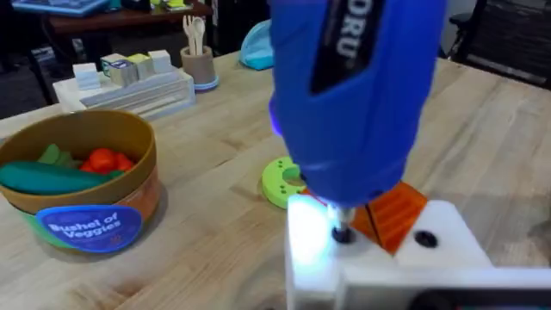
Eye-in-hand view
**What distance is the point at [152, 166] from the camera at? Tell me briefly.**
About 0.309 m.

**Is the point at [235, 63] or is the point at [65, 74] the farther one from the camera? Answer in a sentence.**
The point at [65, 74] sits farther back.

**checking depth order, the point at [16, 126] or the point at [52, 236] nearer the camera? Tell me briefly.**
The point at [52, 236], by the look of it.

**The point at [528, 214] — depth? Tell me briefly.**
Roughly 0.405 m.

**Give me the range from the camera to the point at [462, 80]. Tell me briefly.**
0.750 m, roughly.

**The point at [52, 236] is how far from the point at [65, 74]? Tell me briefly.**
Somewhere around 2.645 m.

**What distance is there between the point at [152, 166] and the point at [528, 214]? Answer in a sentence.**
My estimate is 0.463 m.

